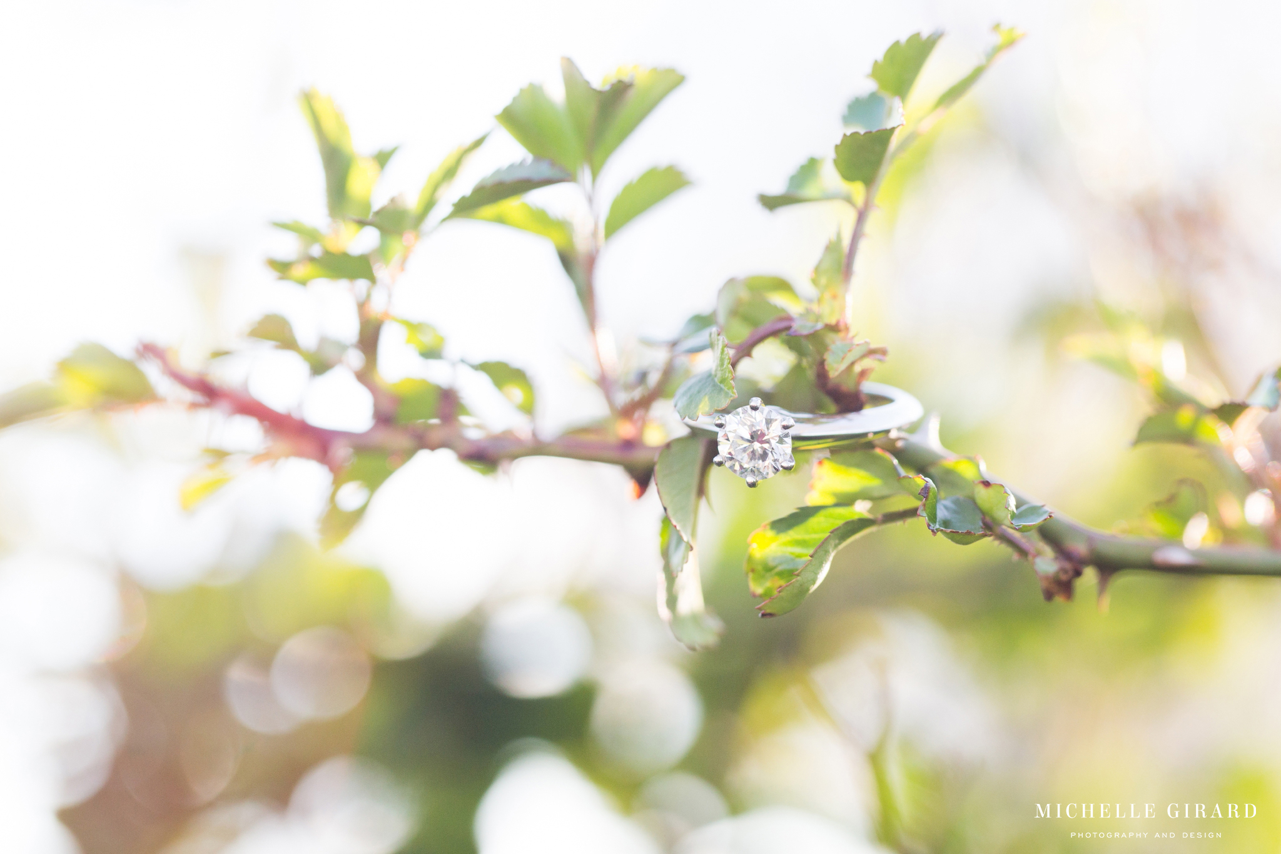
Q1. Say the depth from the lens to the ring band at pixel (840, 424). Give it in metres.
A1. About 0.075 m.

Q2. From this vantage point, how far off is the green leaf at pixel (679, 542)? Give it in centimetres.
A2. About 8.0 cm.

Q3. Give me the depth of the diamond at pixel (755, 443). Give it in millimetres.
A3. About 78 mm.

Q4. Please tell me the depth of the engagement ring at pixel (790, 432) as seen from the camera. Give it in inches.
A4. About 2.9 in.

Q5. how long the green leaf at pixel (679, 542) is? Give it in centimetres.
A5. About 1.8 cm.

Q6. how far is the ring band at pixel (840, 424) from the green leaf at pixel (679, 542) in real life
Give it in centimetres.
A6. About 1.8 cm.

